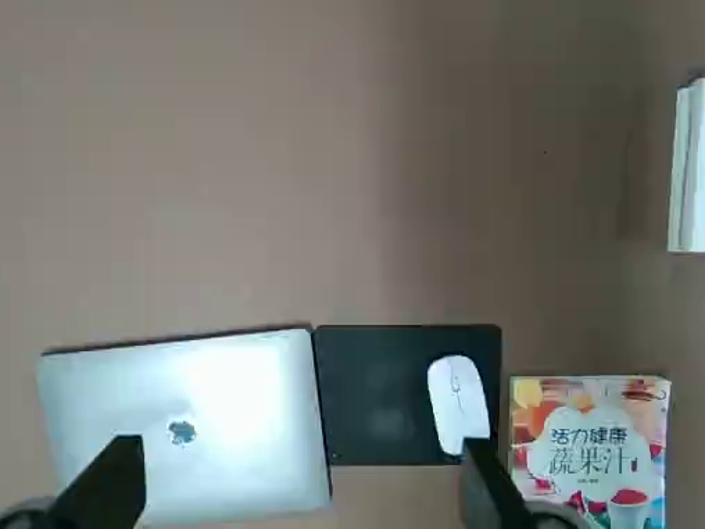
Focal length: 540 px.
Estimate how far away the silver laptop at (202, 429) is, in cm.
61.2
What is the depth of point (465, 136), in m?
0.57
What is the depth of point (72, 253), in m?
0.58
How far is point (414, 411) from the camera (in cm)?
60.5
